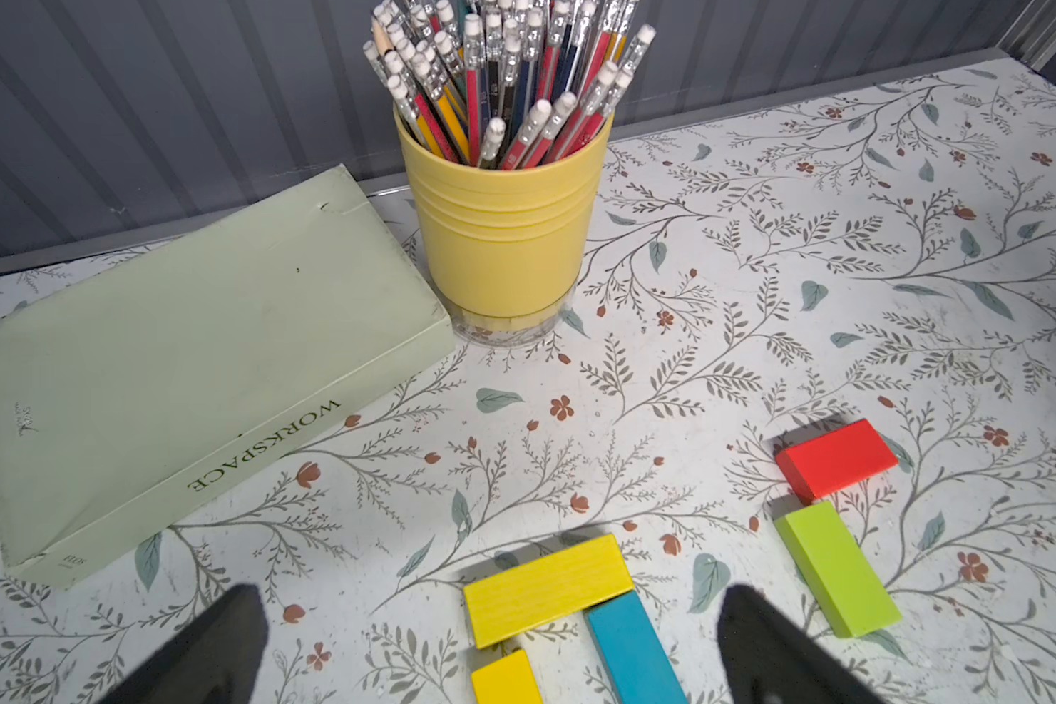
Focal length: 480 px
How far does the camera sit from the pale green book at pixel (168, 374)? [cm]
30.5 centimeters.
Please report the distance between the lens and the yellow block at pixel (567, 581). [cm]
26.2 centimeters.
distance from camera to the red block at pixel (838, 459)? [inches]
11.4 inches.
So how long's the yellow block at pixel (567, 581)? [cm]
8.8 centimeters.
